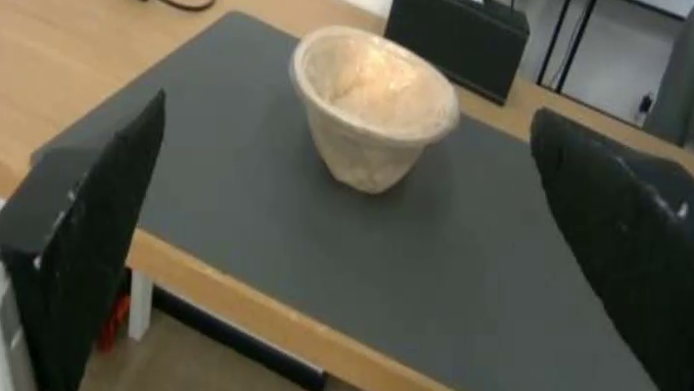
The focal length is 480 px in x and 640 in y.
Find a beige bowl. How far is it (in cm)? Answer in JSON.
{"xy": [377, 102], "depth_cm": 49.9}
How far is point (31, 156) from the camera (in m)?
0.348
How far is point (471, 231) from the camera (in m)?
0.430
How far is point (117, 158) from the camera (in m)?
0.109
